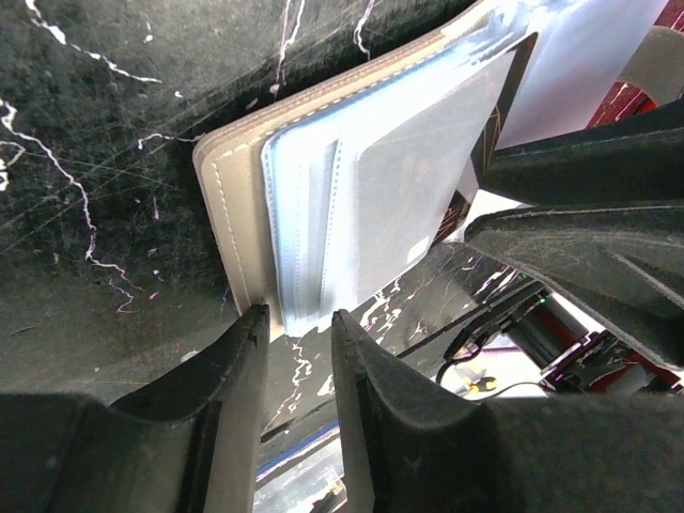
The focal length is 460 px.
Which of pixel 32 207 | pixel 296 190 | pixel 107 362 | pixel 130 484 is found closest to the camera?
pixel 130 484

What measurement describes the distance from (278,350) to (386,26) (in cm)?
13.3

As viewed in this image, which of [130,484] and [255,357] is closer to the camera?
[130,484]

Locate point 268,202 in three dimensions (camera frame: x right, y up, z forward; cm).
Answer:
(-1.6, 1.1, 9.7)

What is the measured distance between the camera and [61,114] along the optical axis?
6.7cm

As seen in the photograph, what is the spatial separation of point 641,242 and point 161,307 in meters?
0.13

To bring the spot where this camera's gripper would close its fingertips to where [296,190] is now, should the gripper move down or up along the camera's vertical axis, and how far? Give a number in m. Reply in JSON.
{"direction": "up", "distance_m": 0.033}

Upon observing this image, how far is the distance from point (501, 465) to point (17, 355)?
0.11m

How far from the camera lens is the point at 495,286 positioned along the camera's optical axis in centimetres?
36.9

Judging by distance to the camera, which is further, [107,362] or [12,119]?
[107,362]

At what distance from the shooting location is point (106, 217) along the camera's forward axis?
0.281 ft

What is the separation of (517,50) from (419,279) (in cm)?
14.1

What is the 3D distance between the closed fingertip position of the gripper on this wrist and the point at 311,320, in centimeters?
1.0

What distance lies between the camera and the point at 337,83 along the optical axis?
8.5 centimetres

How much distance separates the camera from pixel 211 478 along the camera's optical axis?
63mm

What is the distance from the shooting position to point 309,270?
12.7 cm

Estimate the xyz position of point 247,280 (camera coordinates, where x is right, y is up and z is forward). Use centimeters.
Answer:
(-2.5, -0.6, 12.2)

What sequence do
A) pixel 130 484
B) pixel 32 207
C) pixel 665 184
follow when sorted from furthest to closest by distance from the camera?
pixel 665 184 > pixel 32 207 > pixel 130 484

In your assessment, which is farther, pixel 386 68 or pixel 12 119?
pixel 386 68

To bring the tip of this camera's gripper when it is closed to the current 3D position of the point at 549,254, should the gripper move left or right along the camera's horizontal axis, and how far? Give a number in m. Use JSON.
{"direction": "right", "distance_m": 0.076}

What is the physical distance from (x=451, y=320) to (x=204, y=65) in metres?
0.32

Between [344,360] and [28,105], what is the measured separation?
0.251 ft

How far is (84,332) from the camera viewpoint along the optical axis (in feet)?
0.35

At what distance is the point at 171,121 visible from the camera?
0.08m

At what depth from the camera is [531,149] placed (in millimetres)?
149

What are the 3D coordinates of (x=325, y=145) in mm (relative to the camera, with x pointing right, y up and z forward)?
(-3, 21, 90)

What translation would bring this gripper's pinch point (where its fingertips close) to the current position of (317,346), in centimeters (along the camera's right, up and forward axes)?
(0.3, -2.3, 6.9)
